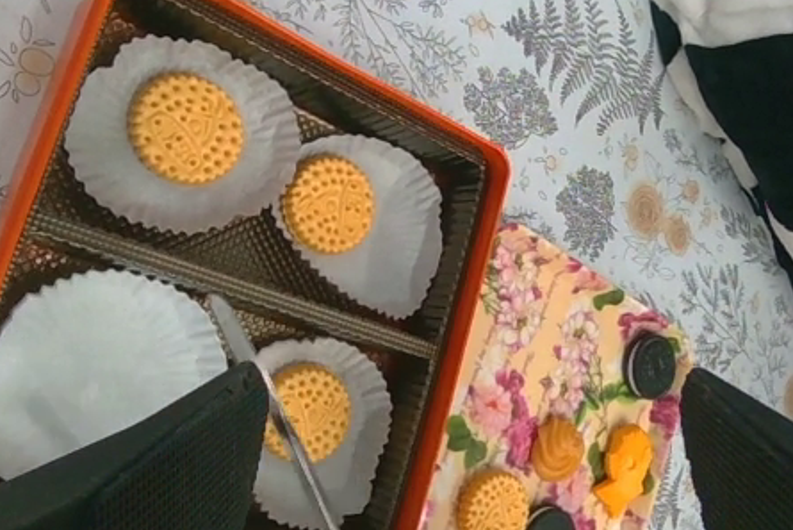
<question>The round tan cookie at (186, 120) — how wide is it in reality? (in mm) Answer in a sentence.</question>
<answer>I'd put it at 48 millimetres.</answer>
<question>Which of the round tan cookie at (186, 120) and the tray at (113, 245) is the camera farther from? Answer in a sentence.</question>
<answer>That would be the round tan cookie.</answer>
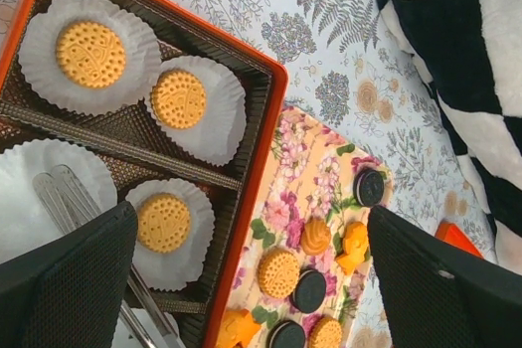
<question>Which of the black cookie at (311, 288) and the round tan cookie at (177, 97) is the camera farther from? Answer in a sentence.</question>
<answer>That would be the black cookie.</answer>
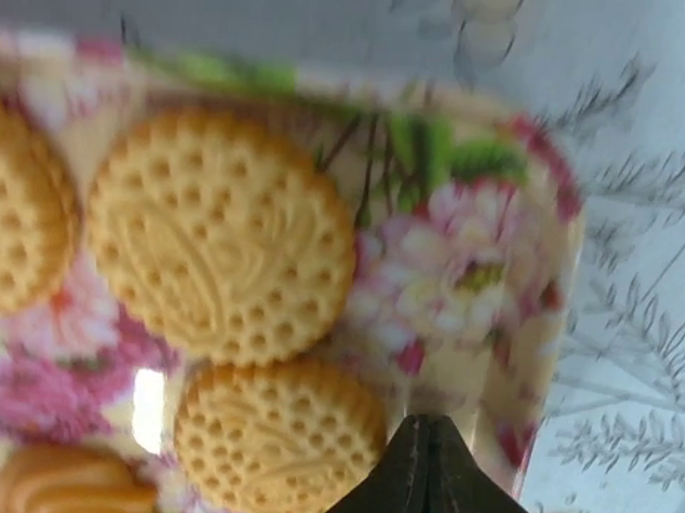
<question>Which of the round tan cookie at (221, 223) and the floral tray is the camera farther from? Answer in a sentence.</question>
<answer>That would be the floral tray.</answer>
